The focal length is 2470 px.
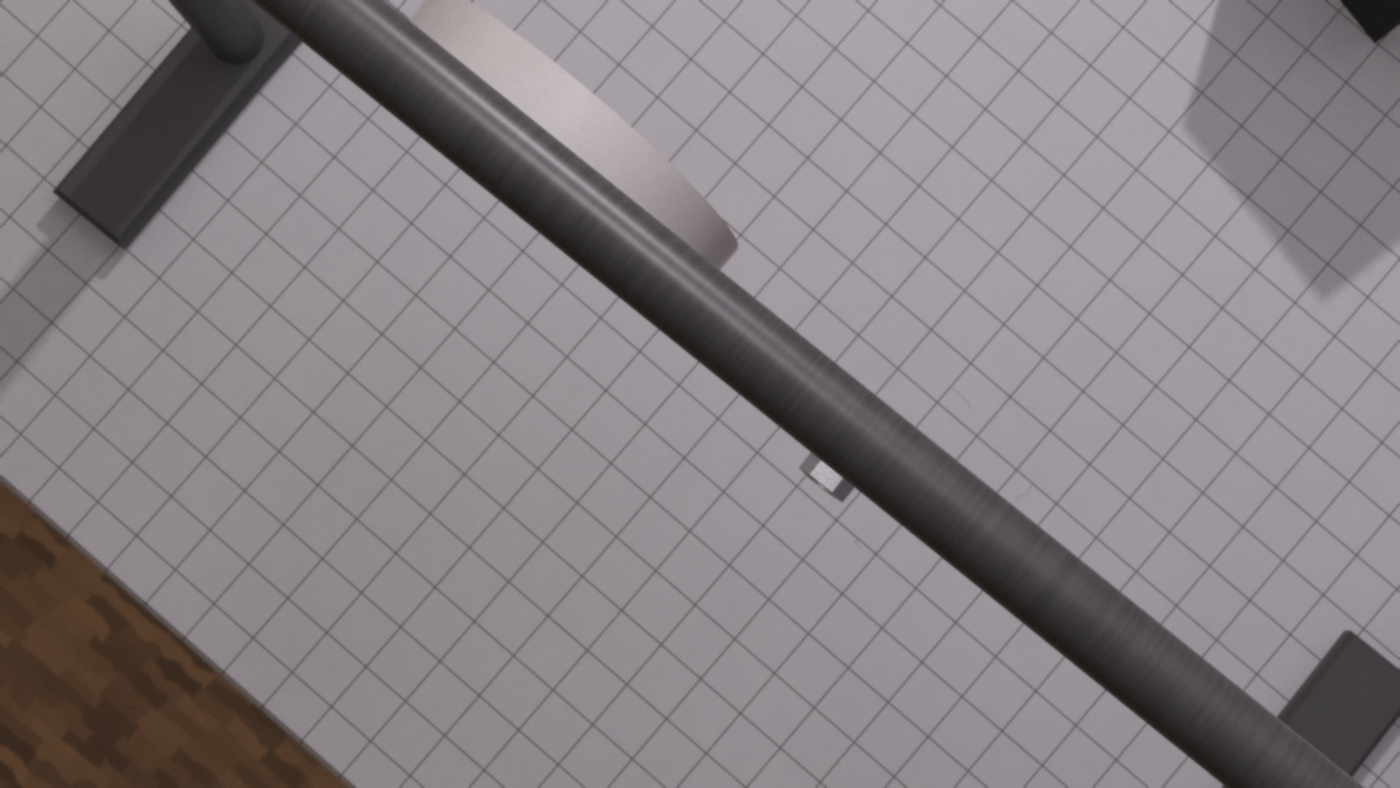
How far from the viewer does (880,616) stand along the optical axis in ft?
2.74

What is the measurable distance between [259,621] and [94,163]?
165 millimetres

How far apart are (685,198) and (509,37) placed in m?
0.06

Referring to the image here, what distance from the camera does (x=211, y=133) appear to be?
839 mm

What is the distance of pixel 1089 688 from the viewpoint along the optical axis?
2.731ft

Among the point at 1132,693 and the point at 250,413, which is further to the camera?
the point at 250,413

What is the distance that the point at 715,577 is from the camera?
0.84 m

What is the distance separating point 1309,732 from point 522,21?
358 mm

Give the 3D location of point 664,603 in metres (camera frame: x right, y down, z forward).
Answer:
(-0.012, 0.071, 0.835)

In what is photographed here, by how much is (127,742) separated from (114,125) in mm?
745

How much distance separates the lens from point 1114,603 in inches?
21.22

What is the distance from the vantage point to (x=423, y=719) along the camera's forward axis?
2.728ft

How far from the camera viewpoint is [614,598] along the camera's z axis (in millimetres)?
835

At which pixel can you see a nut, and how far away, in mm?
(826,477), 644 mm

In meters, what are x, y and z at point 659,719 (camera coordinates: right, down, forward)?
(-0.014, 0.110, 0.831)

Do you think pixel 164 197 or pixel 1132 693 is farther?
pixel 164 197

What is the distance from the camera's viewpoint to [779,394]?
543 millimetres

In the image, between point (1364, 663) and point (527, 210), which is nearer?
point (527, 210)
